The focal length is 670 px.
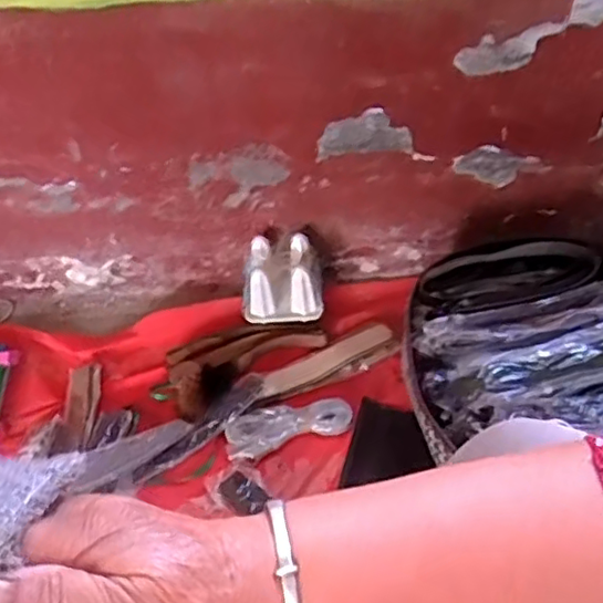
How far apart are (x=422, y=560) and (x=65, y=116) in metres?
0.820

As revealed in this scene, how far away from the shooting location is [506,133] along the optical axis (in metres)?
0.971

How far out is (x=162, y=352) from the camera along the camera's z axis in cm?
102.2

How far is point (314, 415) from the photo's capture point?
3.102 feet

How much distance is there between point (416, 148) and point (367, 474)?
1.565 ft

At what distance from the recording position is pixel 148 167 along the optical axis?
98.5 centimetres

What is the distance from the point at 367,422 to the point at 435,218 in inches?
13.36

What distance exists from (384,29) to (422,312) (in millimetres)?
372

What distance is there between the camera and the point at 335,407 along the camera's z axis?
955mm

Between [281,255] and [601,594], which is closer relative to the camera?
[601,594]

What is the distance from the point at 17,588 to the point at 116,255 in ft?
3.025

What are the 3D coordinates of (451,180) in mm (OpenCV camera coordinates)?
(229, -184, 1025)

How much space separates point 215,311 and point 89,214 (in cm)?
25.0

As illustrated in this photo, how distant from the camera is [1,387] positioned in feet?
3.341

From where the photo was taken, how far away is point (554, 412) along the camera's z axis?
2.354 ft

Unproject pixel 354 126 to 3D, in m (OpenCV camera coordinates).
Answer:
(0.075, -0.249, 0.950)

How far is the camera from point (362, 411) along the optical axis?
974 mm

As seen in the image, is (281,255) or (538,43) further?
(281,255)

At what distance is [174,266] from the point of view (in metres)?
1.159

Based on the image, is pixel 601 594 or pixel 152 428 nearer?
pixel 601 594

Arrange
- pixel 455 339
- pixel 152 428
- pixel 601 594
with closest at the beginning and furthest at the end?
pixel 601 594 < pixel 455 339 < pixel 152 428

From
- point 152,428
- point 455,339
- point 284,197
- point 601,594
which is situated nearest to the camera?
point 601,594

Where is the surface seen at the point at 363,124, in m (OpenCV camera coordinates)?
(0.088, -0.251, 0.949)
